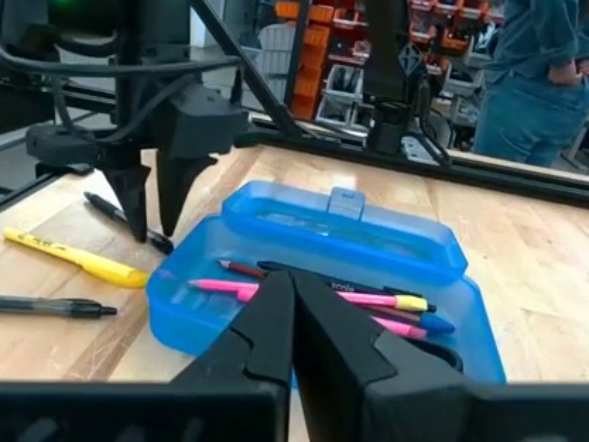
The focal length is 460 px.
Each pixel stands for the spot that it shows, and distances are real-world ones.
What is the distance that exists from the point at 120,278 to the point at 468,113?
208.9 centimetres

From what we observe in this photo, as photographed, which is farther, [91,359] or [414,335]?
[414,335]

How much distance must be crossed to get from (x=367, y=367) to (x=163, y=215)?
342mm

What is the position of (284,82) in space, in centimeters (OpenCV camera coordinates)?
(-6.3, -79.8, 263.7)

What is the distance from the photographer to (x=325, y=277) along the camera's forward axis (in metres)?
0.382

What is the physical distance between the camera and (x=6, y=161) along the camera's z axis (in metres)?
2.470

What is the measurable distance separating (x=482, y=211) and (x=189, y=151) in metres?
0.432

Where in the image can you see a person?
(561, 51)

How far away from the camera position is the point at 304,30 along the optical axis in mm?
2474

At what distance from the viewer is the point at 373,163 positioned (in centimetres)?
70.1

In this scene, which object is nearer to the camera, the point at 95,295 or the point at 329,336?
the point at 329,336

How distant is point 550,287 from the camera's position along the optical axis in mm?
462

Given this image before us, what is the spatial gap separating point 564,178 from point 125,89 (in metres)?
0.674

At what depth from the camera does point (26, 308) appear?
292 millimetres

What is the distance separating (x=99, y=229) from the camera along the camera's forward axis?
1.318 feet

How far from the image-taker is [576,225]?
0.620 m

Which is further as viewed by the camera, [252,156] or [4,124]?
[4,124]

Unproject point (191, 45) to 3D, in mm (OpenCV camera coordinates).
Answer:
(-76, -129, 328)
